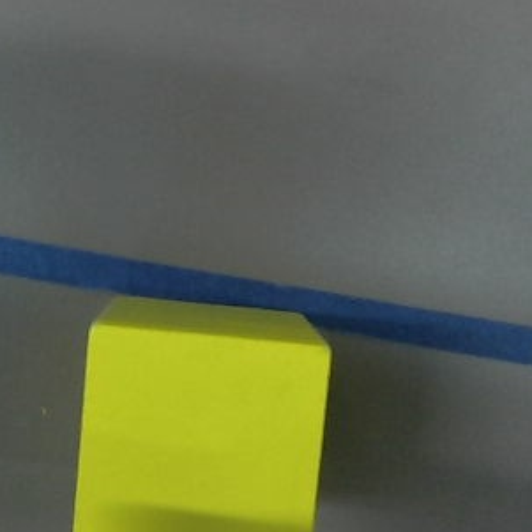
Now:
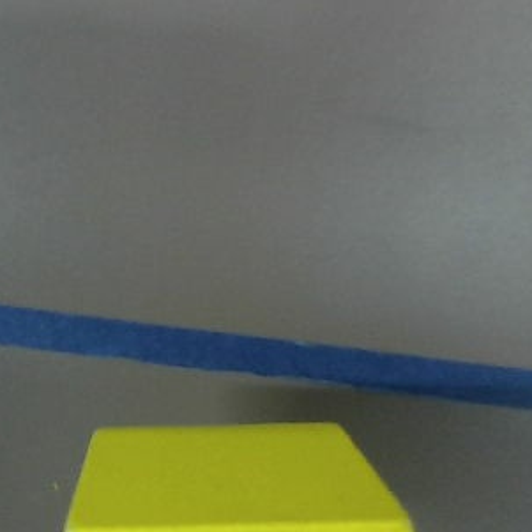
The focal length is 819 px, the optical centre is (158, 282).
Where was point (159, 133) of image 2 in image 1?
[157, 82]
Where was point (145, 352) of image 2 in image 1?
[134, 287]
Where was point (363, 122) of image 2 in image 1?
[345, 80]
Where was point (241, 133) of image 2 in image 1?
[232, 85]
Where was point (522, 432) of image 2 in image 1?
[484, 379]
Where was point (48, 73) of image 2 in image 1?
[57, 23]
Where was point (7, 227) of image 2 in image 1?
[12, 163]
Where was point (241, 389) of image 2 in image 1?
hidden
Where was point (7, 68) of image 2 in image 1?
[20, 16]
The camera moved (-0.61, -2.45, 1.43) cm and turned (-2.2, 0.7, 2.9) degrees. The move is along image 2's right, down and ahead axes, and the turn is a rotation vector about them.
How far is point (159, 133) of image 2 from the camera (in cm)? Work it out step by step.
Same point in image 1: (157, 82)
Lens distortion: small
With the camera's turn undone = (157, 82) rotated by (2.2, -0.7, -2.9) degrees = (136, 49)
Shift in y = 49 - 133 = -84 px
Pixels from centre = 49 - 282 = -233 px
Depth = (focal length * move down - pixels from centre * move ahead) / shift = (819 * (-2.45) - (-233) * 1.43) / (-84) = (-2006.55 - (-333.19)) / (-84) = -1673.36 / (-84) = 19.9 cm
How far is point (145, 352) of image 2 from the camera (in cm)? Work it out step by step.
Same point in image 1: (134, 287)
Lens distortion: small
With the camera's turn undone = (134, 287) rotated by (2.2, -0.7, -2.9) degrees = (123, 257)
Shift in y = 257 - 352 = -95 px
Pixels from centre = 257 - 282 = -25 px
Depth = (focal length * move down - pixels from centre * move ahead) / shift = (819 * (-2.45) - (-25) * 1.43) / (-95) = (-2006.55 - (-35.75)) / (-95) = -1970.8 / (-95) = 20.7 cm
